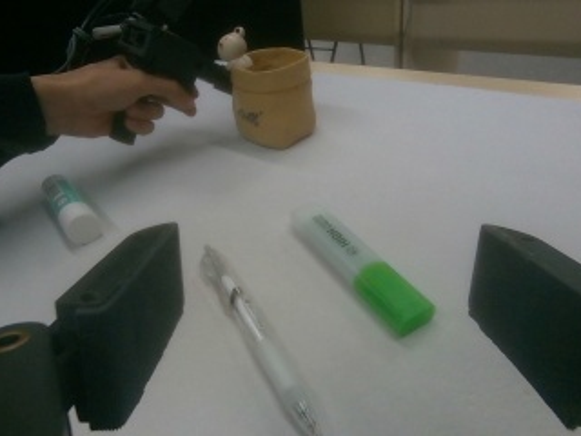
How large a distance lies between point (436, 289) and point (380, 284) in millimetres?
36

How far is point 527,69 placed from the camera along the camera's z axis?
1.609 metres

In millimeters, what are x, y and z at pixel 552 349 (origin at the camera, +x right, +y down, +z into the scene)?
(49, 25, 73)

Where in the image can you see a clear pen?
(256,335)

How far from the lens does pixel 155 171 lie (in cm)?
38.3

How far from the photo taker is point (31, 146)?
321 millimetres

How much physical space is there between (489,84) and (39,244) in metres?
0.515

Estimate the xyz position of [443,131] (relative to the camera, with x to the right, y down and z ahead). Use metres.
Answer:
(0.143, -0.080, 0.367)

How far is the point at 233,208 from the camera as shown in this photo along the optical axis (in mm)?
316

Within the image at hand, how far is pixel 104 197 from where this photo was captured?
1.177 feet

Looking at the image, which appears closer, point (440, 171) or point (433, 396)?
point (433, 396)

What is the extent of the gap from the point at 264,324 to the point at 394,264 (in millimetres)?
87

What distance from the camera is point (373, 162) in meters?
0.341

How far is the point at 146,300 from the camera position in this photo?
0.074 m

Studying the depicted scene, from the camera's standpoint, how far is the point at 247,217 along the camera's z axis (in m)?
0.303

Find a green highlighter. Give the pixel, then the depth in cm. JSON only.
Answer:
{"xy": [360, 269], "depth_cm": 22.3}

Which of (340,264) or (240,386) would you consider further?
(340,264)

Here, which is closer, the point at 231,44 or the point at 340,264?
the point at 340,264

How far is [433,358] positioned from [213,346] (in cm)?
11.3
